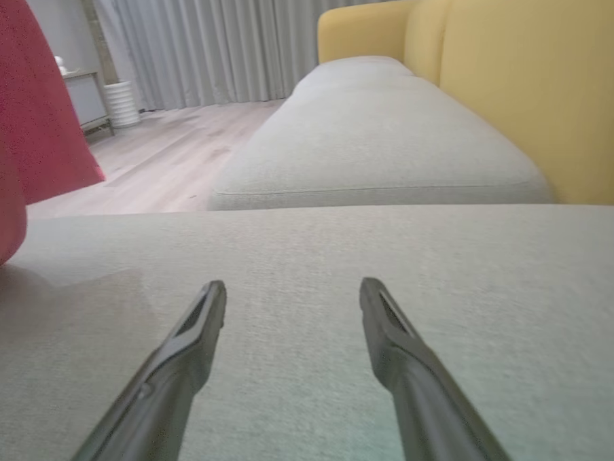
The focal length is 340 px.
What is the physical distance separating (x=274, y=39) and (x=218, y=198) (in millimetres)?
3311

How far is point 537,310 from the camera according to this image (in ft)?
0.671

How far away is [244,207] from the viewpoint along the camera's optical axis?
54.6cm

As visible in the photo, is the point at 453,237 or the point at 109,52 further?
the point at 109,52

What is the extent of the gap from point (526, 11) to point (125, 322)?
85.2 centimetres

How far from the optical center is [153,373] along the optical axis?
6.9cm

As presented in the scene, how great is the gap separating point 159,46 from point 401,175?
3.823 metres

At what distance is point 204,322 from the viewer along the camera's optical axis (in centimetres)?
8.7

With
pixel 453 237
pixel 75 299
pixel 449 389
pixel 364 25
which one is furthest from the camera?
pixel 364 25

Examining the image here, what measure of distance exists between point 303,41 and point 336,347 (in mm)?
3651

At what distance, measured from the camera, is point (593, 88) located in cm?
47.6

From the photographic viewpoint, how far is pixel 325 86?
126.9cm

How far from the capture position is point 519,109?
68.4 cm

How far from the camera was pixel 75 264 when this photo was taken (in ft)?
0.956

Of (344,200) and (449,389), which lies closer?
(449,389)

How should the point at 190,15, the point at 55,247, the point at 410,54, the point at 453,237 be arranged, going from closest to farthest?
the point at 453,237
the point at 55,247
the point at 410,54
the point at 190,15

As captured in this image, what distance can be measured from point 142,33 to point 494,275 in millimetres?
4172

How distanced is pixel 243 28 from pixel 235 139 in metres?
1.694

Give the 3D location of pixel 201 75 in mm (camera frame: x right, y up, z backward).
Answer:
(-1102, 1603, -3575)

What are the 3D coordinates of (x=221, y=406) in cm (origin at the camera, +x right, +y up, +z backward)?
(-4.2, -8.8, -15.7)

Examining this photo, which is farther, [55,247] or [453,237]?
[55,247]

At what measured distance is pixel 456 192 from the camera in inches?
19.60

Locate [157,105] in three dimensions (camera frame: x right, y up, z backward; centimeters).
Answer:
(-165.2, 137.7, -374.4)
